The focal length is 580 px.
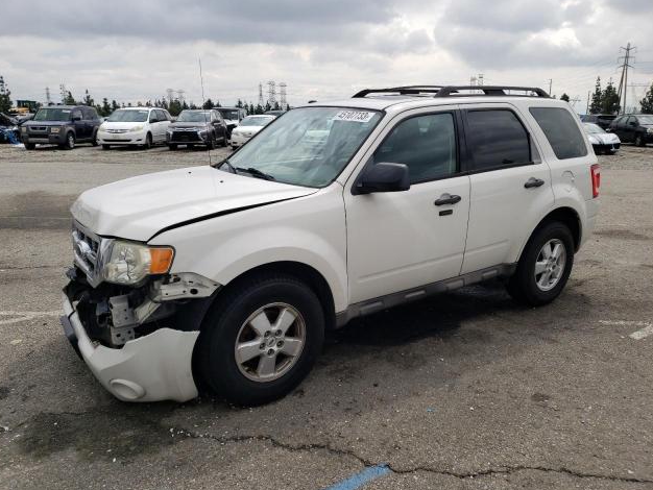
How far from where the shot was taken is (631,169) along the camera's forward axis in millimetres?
18063

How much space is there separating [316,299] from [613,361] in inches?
87.2

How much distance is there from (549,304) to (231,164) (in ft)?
10.1

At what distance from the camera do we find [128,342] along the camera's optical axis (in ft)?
9.82

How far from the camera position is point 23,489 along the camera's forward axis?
2.68 m

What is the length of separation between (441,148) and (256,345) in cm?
196

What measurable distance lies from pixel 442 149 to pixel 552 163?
124 cm

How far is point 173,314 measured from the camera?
3027 millimetres

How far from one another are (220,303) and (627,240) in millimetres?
6593

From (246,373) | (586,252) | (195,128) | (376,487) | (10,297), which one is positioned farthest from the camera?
(195,128)

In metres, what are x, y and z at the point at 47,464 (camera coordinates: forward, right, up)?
(2.86, -1.39, -1.09)

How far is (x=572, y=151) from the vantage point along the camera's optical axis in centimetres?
505

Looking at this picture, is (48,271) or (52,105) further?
(52,105)

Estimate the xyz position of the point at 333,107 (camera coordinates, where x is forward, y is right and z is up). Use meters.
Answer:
(4.29, 0.05, 1.02)

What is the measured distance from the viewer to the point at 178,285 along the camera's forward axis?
9.75ft

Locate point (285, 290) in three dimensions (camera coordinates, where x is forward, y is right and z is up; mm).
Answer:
(3273, -235, -258)

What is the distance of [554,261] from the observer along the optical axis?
5024 mm

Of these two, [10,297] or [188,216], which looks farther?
[10,297]

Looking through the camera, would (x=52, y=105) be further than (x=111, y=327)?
Yes

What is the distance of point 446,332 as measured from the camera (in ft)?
14.9

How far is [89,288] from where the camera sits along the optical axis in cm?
348

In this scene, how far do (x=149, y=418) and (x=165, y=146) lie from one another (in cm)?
2479

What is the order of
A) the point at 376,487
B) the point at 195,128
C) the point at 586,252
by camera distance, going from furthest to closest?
the point at 195,128 → the point at 586,252 → the point at 376,487
